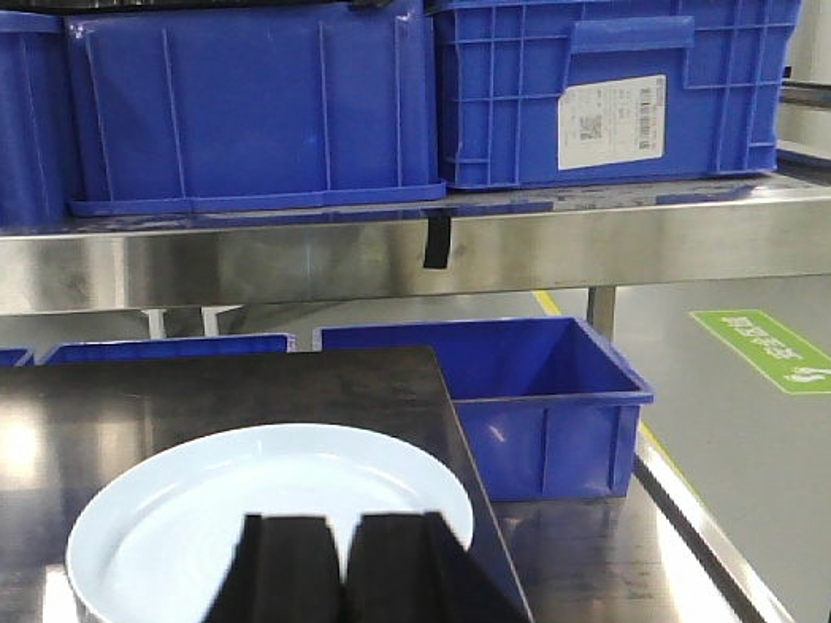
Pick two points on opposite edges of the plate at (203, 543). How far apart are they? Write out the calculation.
Physical span ≈ 18.5 cm
Endpoints: (77, 594), (427, 454)
Apparent span = √((427 - 77)² + (594 - 454)²) = 377 px
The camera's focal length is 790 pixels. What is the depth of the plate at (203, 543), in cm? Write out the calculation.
Depth = focal length · physical span / apparent span = 790 · 18.5 / 377 = 38.8 cm
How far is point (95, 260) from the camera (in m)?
0.587
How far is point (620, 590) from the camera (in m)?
1.004
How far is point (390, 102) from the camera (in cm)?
73.4
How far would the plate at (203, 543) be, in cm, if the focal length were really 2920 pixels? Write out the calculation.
Depth = focal length · physical span / apparent span = 2920 · 18.5 / 377 = 143.3 cm
